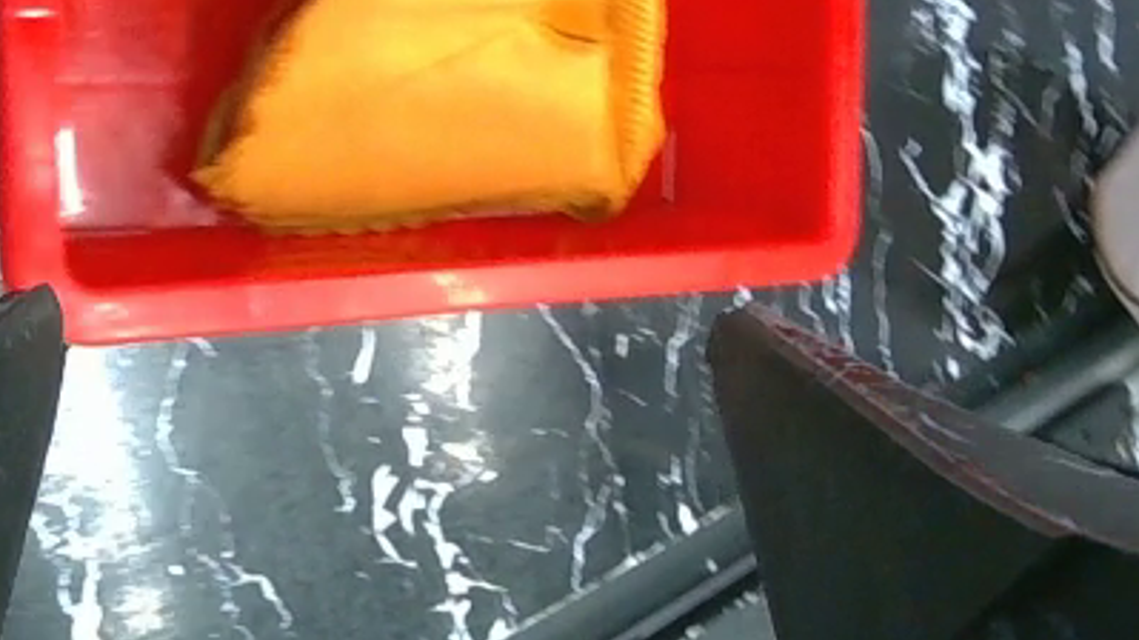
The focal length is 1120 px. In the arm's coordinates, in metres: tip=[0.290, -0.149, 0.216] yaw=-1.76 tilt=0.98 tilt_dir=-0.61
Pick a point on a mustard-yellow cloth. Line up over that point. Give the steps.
Mustard-yellow cloth: at (469, 67)
Going straight down, the gripper lands at: (76, 243)
Gap right in the image ≈ 0.124 m
Gap up in the image ≈ 0.052 m
Image right, in the arm's axes = (cos(yaw), sin(yaw)) = (cos(-1.76), sin(-1.76)) = (-0.188, -0.982)
Image up, in the arm's axes = (-sin(yaw), cos(yaw)) = (0.982, -0.188)
Move = gap right × image right + gap up × image up = 0.124 × (-0.188, -0.982) + 0.052 × (0.982, -0.188) = (0.028, -0.132) m
Target = tip + move = (0.290, -0.149) + (0.028, -0.132) = (0.318, -0.281) m
Distance to move = √(0.028² + (-0.132)²) = 0.135 m
Lined up before the move (within 0.02 m)? 0.135 ≥ 0.02, so no
